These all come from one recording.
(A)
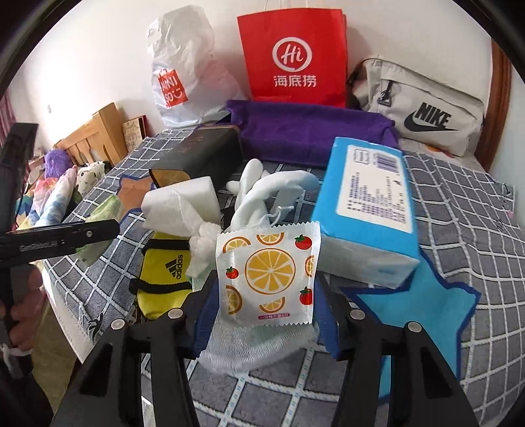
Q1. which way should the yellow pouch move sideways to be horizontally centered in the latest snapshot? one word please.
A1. right

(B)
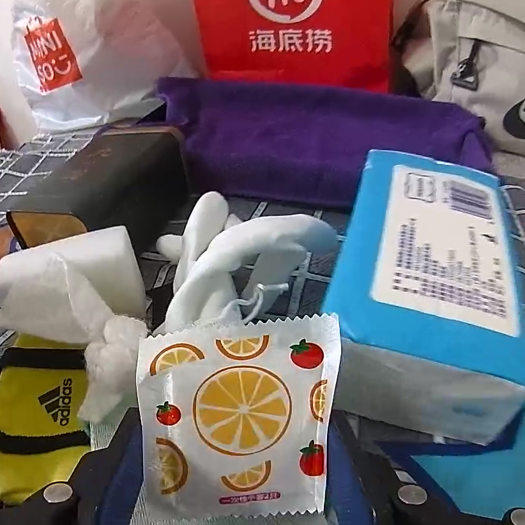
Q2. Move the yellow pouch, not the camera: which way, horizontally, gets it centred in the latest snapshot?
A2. right

